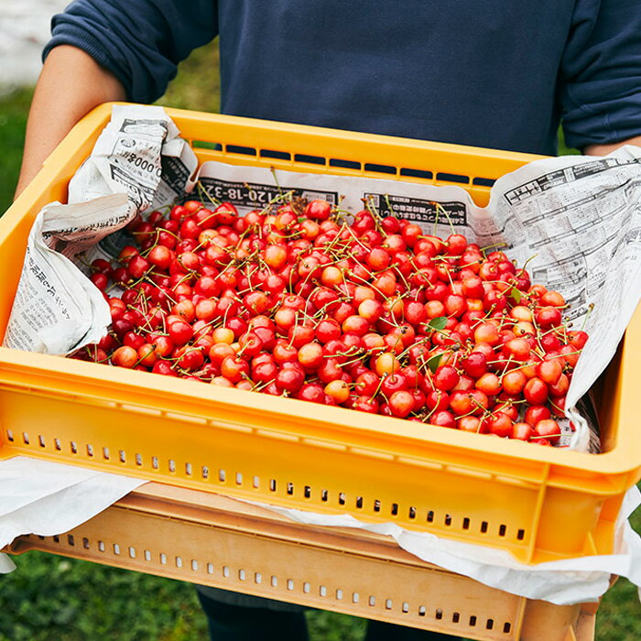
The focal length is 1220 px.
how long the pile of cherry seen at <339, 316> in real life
424 mm.
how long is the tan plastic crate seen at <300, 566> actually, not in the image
423 mm.
